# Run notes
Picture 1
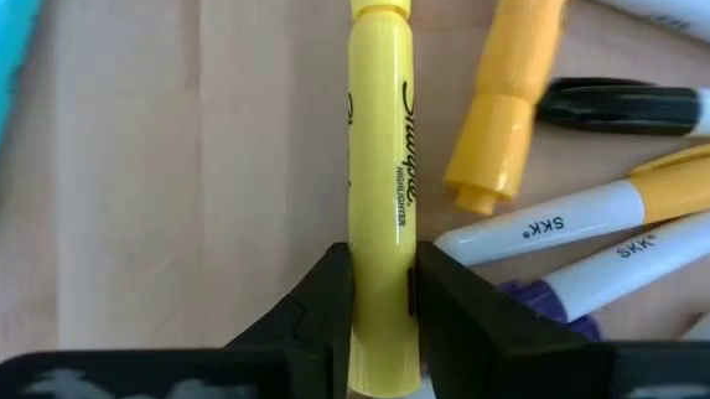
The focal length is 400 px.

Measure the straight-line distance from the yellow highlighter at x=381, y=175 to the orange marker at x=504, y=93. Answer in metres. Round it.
0.03 m

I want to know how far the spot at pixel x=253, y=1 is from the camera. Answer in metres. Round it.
0.11 m

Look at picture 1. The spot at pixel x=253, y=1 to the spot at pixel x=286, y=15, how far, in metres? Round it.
0.01 m

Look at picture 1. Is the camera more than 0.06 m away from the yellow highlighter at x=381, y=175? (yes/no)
Yes

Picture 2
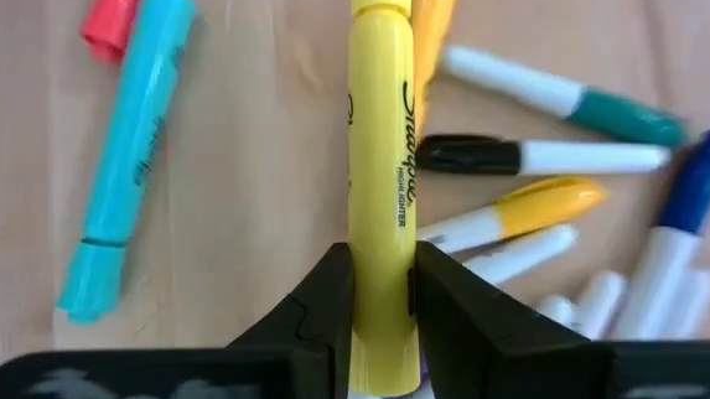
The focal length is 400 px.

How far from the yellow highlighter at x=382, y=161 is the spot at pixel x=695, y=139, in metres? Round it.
0.13 m

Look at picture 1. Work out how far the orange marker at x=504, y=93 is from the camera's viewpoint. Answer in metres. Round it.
0.09 m

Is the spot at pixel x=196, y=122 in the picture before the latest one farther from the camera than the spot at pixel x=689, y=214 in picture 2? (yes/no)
No

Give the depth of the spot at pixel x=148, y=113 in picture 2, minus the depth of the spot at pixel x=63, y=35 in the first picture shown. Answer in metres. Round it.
0.03 m

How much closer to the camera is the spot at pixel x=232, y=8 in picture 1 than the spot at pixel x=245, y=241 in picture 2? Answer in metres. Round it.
0.04 m

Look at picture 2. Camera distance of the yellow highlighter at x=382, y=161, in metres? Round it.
0.10 m

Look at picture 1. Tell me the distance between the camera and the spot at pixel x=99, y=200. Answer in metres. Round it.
0.11 m

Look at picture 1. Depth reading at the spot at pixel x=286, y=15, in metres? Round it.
0.10 m

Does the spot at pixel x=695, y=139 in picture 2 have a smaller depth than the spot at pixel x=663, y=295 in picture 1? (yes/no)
No

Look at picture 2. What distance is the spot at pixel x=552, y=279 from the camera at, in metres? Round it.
0.15 m

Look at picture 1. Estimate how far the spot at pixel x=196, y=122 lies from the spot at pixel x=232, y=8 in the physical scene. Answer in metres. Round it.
0.03 m

